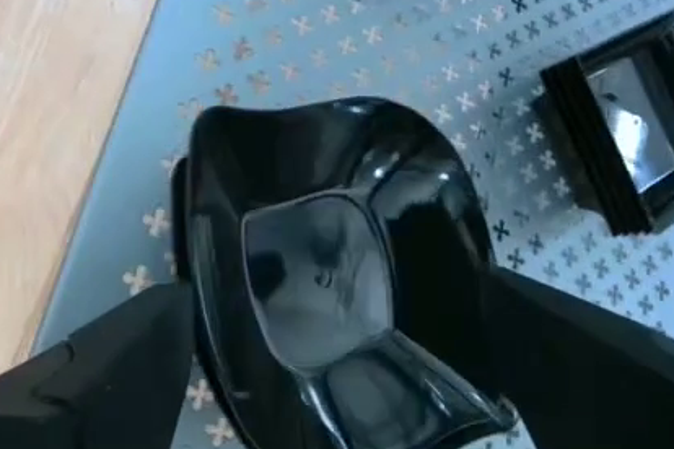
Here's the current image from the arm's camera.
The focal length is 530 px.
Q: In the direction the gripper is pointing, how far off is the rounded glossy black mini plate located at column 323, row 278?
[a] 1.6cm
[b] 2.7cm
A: [a] 1.6cm
